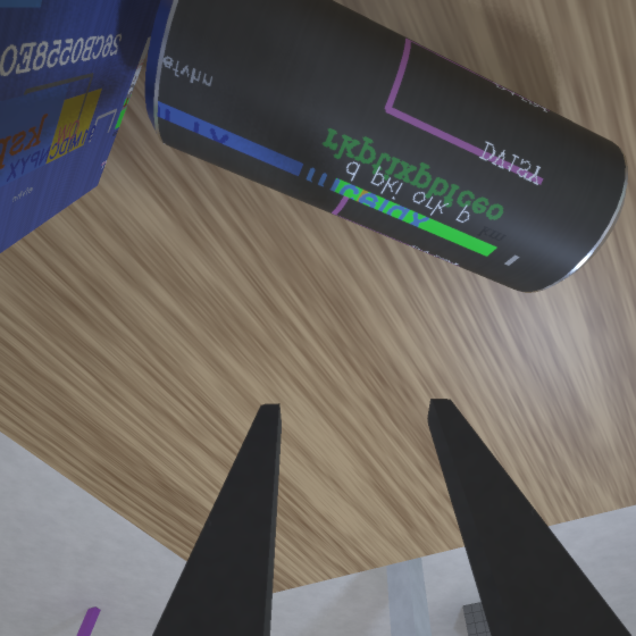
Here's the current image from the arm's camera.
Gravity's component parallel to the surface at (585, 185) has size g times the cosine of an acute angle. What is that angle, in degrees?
around 56 degrees
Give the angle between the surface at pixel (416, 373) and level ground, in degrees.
around 0 degrees
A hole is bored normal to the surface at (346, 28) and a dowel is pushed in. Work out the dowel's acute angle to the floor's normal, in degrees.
around 59 degrees
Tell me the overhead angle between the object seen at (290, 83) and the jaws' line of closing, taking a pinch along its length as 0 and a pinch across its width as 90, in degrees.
around 23 degrees
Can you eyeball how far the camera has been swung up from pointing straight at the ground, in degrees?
around 35 degrees
